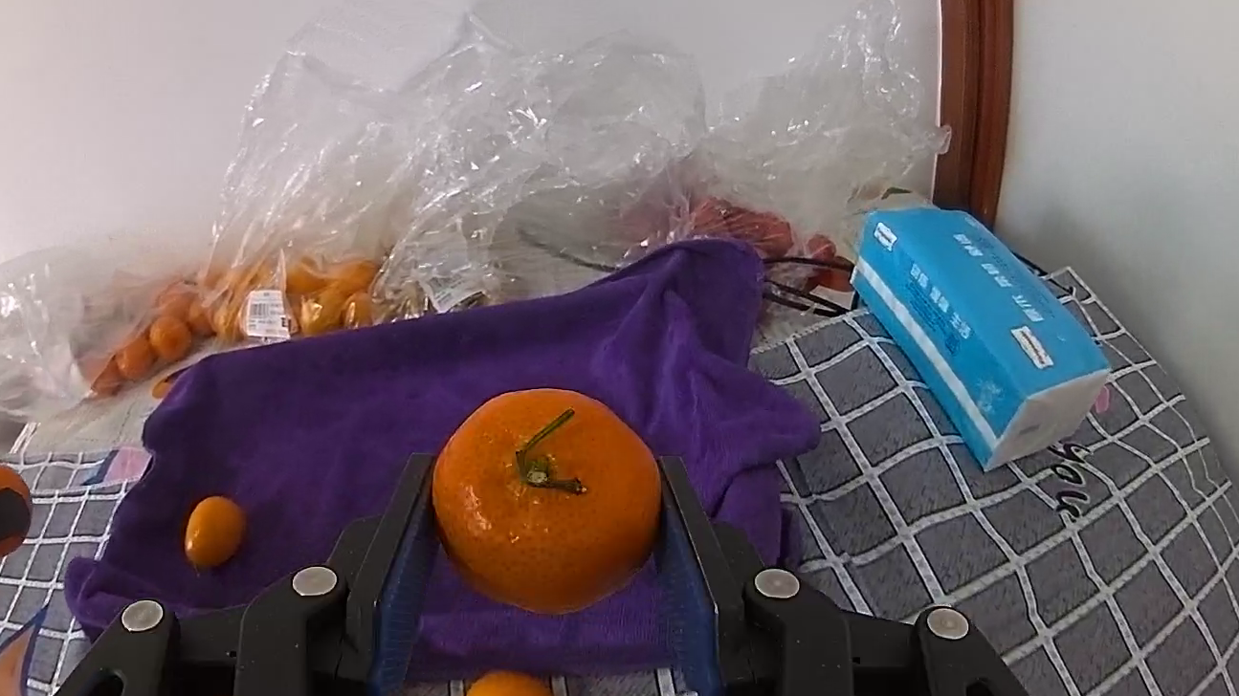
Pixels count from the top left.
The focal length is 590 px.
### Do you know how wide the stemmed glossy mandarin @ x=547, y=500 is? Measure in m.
0.041 m

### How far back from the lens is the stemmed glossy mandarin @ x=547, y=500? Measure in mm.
92 mm

